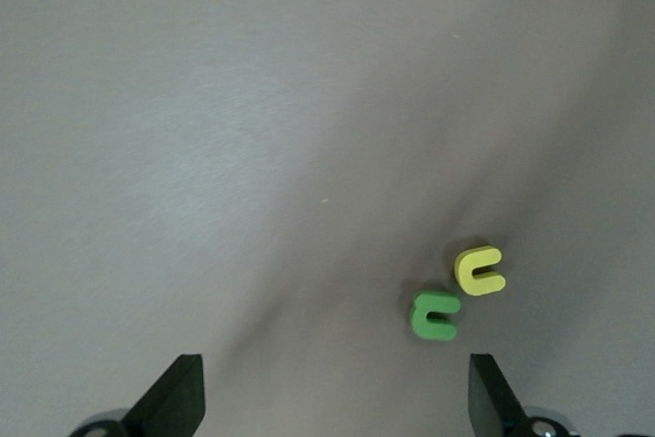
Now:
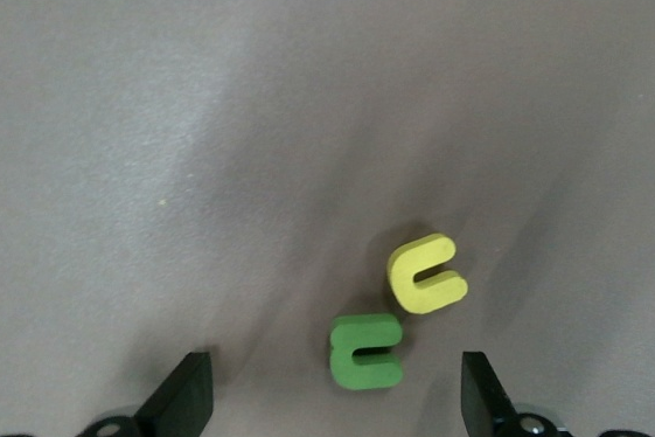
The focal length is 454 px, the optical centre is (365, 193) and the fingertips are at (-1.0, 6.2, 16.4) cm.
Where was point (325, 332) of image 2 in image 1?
[410, 298]
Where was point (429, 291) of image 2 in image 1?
[480, 281]
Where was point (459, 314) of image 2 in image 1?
[498, 299]
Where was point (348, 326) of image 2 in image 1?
[426, 296]
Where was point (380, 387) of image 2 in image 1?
[441, 339]
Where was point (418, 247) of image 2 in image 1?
[477, 252]
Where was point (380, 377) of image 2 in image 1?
[442, 333]
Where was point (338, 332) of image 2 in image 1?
[419, 299]
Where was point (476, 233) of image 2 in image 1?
[515, 249]
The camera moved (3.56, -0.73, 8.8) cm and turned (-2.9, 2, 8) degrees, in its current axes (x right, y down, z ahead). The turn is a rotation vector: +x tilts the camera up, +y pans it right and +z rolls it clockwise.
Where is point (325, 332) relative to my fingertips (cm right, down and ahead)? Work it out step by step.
Match in image 1: (410, 298)
Lens distortion: small
Without the rotation = (410, 298) rotated by (2.9, -2, -8) degrees = (406, 268)
Parallax in x = 406 - 325 = 81 px
Pixels from centre = 406 - 365 = 41 px
Depth = (focal length * move right - pixels from centre * move ahead) / parallax = (454 * 3.56 - 41 * 8.8) / 81 = (1616.24 - 360.8) / 81 = 1255.44 / 81 = 15.5 cm
Right of the camera = (x - centre x) * depth / focal length = (325 - 365) * 15.5 / 454 = -1.4 cm
Down from the camera = (y - centre y) * depth / focal length = (332 - 193) * 15.5 / 454 = 4.7 cm
From the fingertips = (right, down, depth) - fingertips = (-1.4, 4.7, 15.5) - (-1.0, 6.2, 16.4) = (-0.4, -1.5, -0.9) cm
If I closed now, would that point be between the fingertips? maybe
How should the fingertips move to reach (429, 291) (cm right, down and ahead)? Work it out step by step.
Match in image 1: (480, 281)
Lens distortion: small
Without the rotation = (480, 281) rotated by (2.9, -2, -8) degrees = (472, 241)
Parallax in y = 241 - 291 = -50 px
Pixels from centre = 241 - 193 = 48 px
Depth = (focal length * move down - pixels from centre * move ahead) / parallax = (454 * (-0.73) - 48 * 8.8) / (-50) = (-331.42 - 422.4) / (-50) = -753.82 / (-50) = 15.1 cm
Right of the camera = (x - centre x) * depth / focal length = (429 - 365) * 15.1 / 454 = 2.1 cm
Down from the camera = (y - centre y) * depth / focal length = (291 - 193) * 15.1 / 454 = 3.3 cm
From the fingertips = (right, down, depth) - fingertips = (2.1, 3.3, 15.1) - (-1.0, 6.2, 16.4) = (3.1, -2.9, -1.3) cm
If I closed now, would that point be between the fingertips? no
